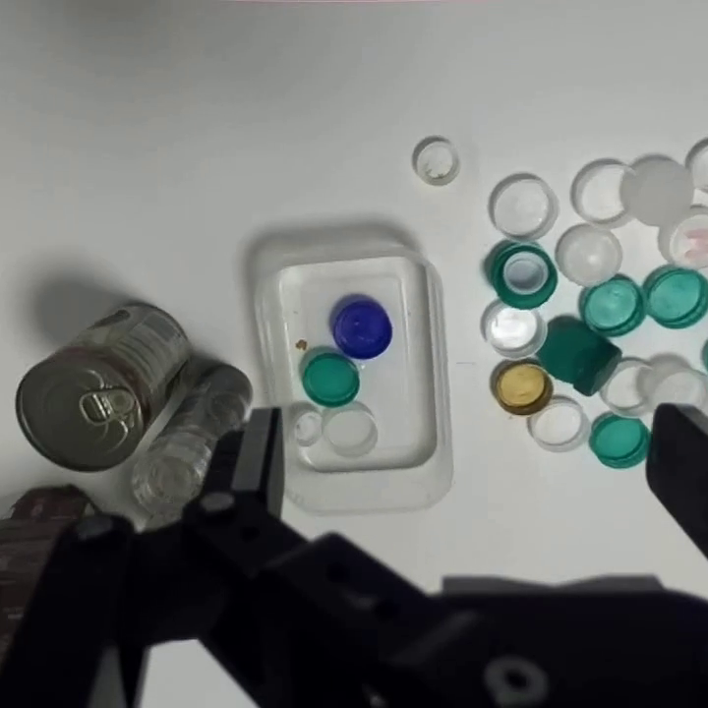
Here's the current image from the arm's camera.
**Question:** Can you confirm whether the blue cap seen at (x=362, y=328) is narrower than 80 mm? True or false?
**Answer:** true

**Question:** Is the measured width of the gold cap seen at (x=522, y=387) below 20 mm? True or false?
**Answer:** false

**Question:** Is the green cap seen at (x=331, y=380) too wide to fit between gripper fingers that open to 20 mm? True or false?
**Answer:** true

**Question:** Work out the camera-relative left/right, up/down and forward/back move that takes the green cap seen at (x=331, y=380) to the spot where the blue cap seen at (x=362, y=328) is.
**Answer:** 21 mm to the right; 35 mm up; 11 mm back

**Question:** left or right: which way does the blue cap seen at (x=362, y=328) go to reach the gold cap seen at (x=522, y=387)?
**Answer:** right

